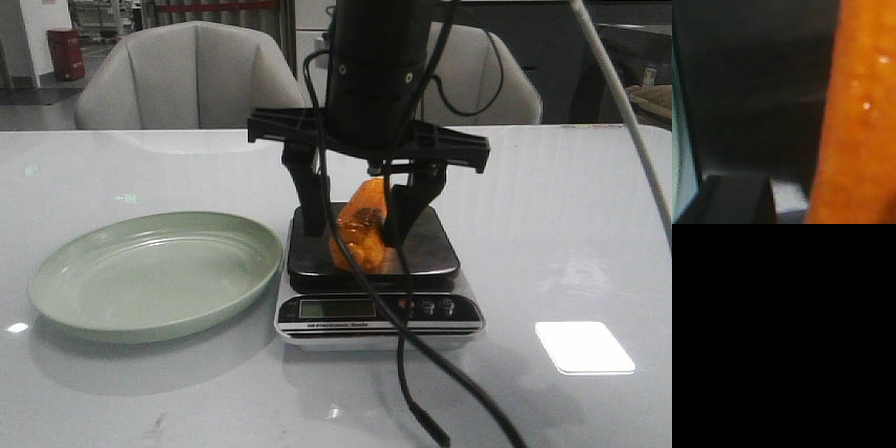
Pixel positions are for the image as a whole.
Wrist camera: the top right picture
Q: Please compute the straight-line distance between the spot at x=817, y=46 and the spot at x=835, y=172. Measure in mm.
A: 45
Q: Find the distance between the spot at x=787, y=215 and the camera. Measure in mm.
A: 156
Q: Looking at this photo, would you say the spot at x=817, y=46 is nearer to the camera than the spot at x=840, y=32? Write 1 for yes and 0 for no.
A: 0
